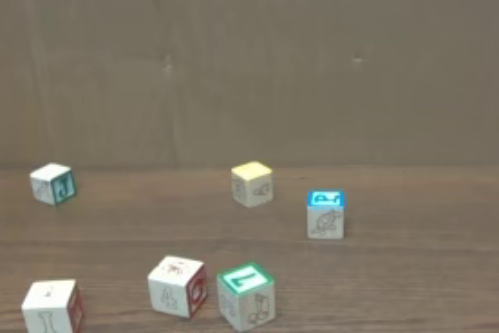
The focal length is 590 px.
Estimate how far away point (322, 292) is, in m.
0.427
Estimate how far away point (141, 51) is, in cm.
60.9
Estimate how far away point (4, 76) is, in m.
0.649
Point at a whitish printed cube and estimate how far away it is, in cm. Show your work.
Location: (178, 279)
Edges: (149, 282), (206, 291)
Size in pixels = √((206 - 149)² + (291 - 282)²) = 58 px
Real size ≈ 4.1 cm
Depth = focal length · real size / size in pixels = 590 · 4.1 / 58 = 41.7 cm
